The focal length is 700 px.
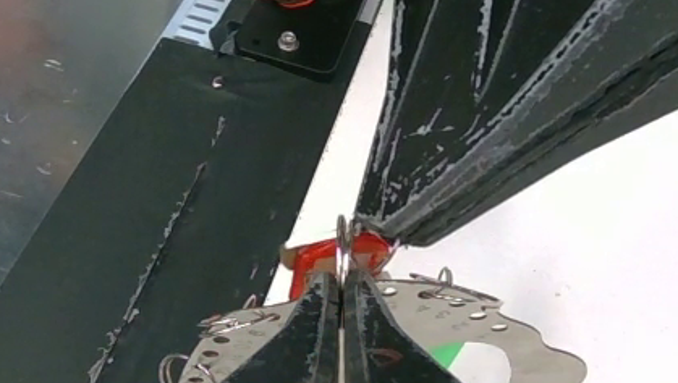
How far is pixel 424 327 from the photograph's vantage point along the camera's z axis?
0.16m

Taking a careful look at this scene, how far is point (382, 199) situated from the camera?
0.14m

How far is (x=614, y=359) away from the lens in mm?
362

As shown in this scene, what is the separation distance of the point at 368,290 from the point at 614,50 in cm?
6.0

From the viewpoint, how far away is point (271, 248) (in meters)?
0.38

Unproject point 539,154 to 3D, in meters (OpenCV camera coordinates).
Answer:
(0.035, -0.007, 0.122)

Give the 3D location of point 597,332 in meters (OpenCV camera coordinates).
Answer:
(0.139, 0.076, 0.371)

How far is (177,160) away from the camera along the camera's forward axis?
0.40 m

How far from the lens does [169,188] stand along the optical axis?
393mm

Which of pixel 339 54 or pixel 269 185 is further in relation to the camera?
pixel 339 54

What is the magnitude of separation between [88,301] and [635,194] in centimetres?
32.2

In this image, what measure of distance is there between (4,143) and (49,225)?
6.4 centimetres

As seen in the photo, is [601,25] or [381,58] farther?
[381,58]

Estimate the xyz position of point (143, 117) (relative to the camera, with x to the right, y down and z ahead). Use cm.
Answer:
(-11.7, -4.4, 42.0)

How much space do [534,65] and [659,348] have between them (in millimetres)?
308

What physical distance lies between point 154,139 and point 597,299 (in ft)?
0.88

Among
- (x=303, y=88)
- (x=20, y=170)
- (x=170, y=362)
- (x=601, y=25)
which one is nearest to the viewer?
(x=601, y=25)

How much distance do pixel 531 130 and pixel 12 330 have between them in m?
0.30

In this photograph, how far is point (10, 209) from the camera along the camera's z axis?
1.230 feet

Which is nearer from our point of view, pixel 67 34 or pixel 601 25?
pixel 601 25

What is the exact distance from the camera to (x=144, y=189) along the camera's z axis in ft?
1.28

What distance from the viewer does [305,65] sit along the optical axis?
451 millimetres

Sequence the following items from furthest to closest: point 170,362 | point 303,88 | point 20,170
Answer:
1. point 303,88
2. point 20,170
3. point 170,362
